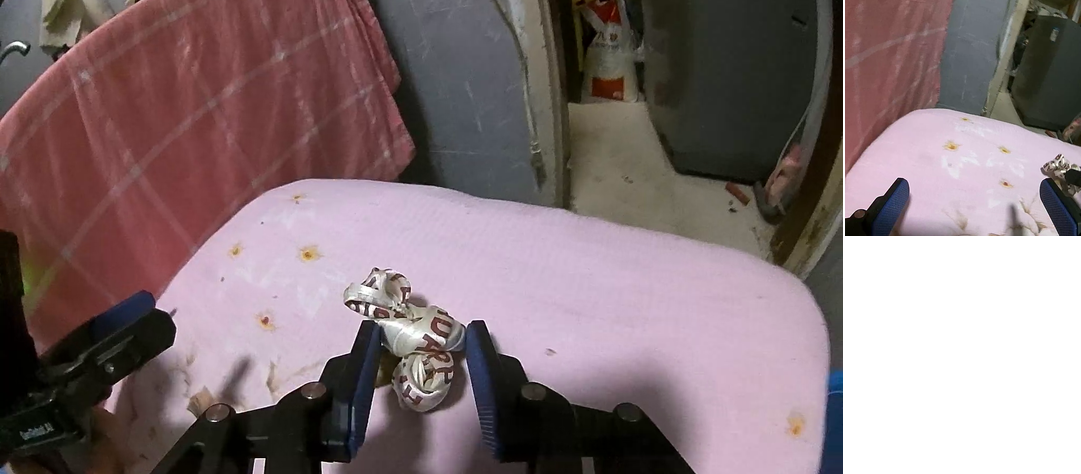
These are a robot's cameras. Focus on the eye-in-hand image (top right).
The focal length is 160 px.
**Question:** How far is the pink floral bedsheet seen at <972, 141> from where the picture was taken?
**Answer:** 19.3 centimetres

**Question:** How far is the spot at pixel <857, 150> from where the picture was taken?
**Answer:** 16.4 centimetres

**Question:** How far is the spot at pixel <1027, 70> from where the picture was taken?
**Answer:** 118.2 centimetres

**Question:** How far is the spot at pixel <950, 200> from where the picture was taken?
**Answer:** 13.0 centimetres

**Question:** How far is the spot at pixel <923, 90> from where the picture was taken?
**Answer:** 40.3 centimetres

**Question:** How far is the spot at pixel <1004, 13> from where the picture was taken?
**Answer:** 45.7 centimetres

